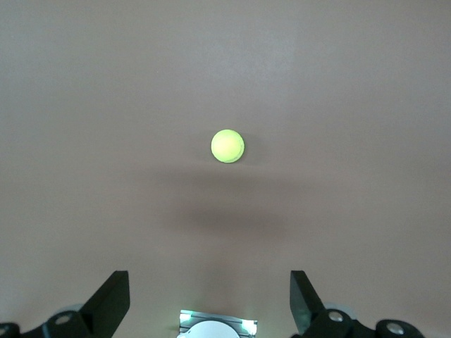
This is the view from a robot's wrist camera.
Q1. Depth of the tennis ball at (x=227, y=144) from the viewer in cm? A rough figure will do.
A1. 52 centimeters

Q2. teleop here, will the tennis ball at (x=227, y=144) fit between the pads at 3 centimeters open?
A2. Nope

